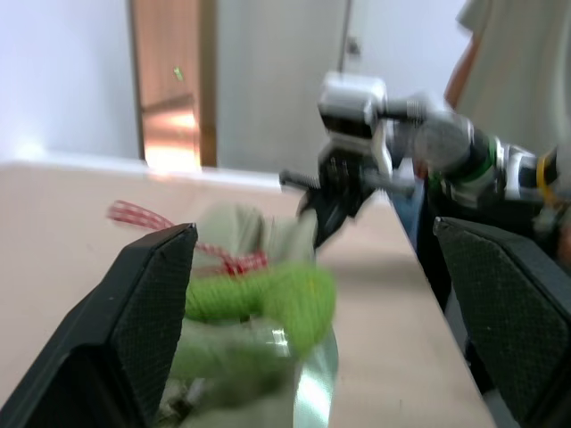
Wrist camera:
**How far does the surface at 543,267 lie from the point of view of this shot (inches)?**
Roughly 2.6 inches.

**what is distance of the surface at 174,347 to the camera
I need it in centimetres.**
Roughly 8.4 centimetres.

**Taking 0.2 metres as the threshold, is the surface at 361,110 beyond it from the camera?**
Yes.

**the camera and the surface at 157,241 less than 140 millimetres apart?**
Yes.

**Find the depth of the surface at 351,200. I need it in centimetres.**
Roughly 30.3 centimetres.

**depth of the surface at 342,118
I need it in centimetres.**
Roughly 26.4 centimetres.

